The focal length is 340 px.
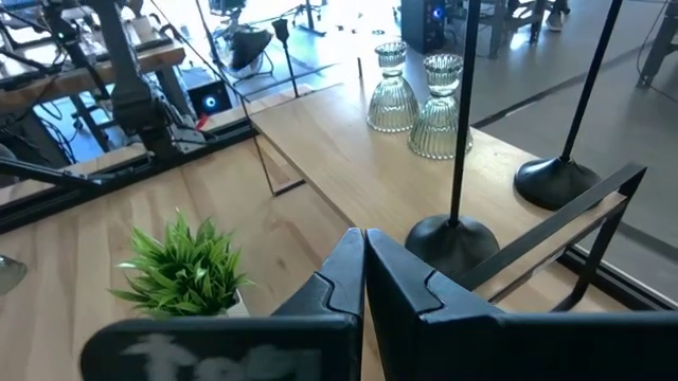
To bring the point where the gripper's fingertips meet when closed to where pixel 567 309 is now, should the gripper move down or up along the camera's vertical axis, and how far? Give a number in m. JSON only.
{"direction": "down", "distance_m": 0.111}

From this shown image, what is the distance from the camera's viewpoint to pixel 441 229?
251 millimetres

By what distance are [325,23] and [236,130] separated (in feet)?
13.32

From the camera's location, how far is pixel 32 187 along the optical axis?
2.264 ft

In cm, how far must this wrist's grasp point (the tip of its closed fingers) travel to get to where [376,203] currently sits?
20.8

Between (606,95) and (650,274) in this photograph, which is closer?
(650,274)

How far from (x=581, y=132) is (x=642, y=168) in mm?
2192

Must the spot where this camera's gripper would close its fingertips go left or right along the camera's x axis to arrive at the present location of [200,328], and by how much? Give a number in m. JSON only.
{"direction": "left", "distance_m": 0.024}

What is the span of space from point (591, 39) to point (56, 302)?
4079mm

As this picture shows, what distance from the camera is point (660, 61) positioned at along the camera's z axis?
7.419ft

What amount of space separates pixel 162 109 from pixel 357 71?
372 millimetres

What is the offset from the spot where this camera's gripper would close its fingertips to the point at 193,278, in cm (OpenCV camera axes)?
(-13.7, 6.2, 19.2)

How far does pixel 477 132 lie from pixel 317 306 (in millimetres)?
371

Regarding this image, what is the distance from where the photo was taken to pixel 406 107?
1.342ft

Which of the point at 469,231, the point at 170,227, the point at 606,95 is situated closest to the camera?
the point at 469,231

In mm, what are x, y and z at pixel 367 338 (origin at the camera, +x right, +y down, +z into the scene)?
(32, 160, 365)

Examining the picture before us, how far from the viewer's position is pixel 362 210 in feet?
1.02

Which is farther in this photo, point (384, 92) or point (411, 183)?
point (384, 92)

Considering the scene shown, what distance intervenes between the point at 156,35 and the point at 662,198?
8.082ft

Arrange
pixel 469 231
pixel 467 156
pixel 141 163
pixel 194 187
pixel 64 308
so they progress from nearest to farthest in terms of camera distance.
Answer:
pixel 469 231
pixel 467 156
pixel 64 308
pixel 194 187
pixel 141 163

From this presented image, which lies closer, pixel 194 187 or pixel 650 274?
pixel 194 187

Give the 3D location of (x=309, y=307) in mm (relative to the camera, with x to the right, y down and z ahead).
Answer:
(-5, 21, 60)

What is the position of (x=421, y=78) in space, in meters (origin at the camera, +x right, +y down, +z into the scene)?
(0.712, -0.924, 2.917)

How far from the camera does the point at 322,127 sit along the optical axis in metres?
0.44

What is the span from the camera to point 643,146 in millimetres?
1860

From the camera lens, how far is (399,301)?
0.231 feet

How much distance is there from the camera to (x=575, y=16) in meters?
3.63
